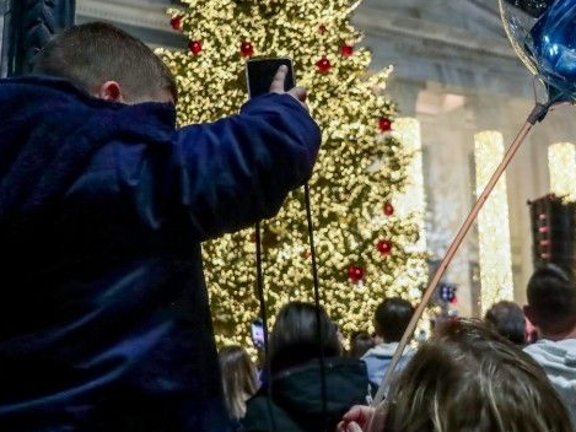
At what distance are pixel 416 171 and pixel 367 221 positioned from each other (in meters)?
14.6

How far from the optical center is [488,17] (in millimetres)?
32308

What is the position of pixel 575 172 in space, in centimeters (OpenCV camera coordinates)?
(1215, -184, 3162)

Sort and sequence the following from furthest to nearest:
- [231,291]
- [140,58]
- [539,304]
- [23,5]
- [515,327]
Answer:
[231,291]
[515,327]
[539,304]
[23,5]
[140,58]

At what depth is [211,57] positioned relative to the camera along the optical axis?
1329cm

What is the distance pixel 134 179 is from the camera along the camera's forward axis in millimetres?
1527

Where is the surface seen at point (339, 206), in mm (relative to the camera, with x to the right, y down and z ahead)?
(857, -150, 12771)

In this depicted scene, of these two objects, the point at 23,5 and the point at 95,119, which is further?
the point at 23,5

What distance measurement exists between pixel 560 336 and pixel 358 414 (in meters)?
1.97

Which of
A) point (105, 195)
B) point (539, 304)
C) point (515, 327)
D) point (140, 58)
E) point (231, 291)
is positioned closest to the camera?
point (105, 195)

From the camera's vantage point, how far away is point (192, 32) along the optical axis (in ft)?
44.5

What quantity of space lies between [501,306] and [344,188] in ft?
25.2

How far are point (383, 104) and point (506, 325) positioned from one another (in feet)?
29.8

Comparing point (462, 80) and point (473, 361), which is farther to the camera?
point (462, 80)

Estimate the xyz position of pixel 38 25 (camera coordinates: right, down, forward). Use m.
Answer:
(-0.79, -0.61, 2.62)

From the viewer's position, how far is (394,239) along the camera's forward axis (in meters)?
13.0

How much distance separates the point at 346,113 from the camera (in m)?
13.1

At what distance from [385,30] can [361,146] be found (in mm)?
17741

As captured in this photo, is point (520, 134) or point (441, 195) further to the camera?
point (441, 195)

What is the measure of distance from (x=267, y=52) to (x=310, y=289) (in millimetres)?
4091

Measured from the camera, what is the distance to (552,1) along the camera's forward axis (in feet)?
8.41

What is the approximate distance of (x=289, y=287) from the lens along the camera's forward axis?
12555 millimetres

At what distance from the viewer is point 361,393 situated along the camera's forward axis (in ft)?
9.83
